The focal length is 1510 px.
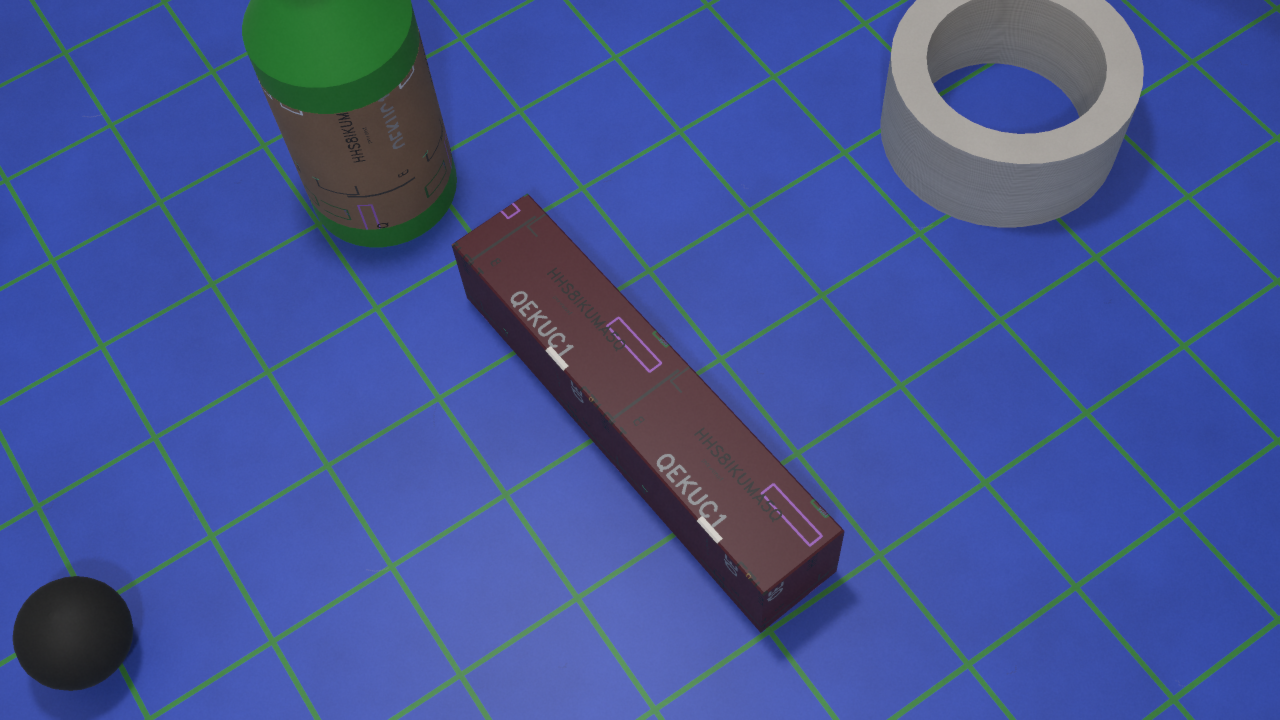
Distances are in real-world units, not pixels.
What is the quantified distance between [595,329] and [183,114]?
0.252m

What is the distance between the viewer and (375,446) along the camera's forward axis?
62.6cm

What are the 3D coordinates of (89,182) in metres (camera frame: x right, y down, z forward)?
(-0.254, -0.082, 0.696)

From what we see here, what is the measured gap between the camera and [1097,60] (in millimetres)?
654

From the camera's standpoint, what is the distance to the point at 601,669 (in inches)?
22.73

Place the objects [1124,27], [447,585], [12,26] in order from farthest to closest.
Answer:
[12,26] > [1124,27] > [447,585]

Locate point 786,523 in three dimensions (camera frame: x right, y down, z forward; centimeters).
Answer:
(5.4, 6.0, 55.4)

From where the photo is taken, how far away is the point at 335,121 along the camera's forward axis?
1.935 feet

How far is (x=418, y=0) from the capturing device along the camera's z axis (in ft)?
2.422

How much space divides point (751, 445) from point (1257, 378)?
221 mm

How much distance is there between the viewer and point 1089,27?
0.651m

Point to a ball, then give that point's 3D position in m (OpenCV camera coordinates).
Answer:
(72, 633), at (-0.208, 0.100, 0.551)

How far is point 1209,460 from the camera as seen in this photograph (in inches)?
23.85

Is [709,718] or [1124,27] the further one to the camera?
[1124,27]

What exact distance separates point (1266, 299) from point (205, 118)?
0.484 m

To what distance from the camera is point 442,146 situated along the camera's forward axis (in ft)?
2.139

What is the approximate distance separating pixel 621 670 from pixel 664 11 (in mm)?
325

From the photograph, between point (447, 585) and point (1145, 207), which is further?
point (1145, 207)
